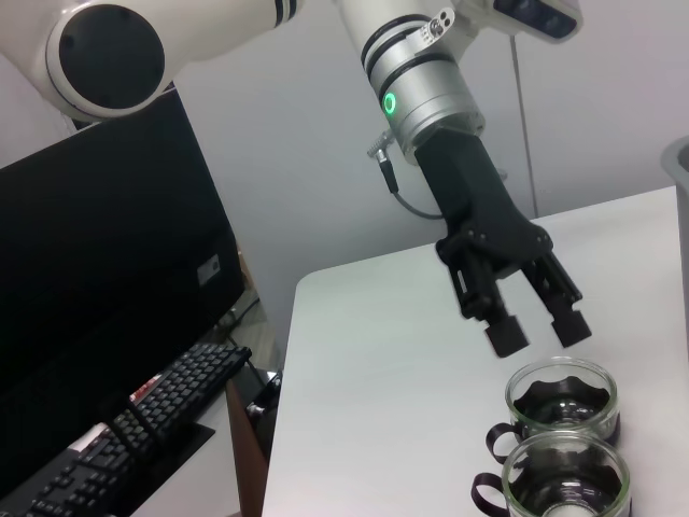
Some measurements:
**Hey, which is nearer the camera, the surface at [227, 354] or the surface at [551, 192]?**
The surface at [551, 192]

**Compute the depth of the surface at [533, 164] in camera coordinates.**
Approximately 82.1 centimeters

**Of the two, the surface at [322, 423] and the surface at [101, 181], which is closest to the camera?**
The surface at [322, 423]

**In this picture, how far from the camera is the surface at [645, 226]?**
Approximately 69.9 centimeters

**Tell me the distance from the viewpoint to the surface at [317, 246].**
Approximately 91.4 centimeters

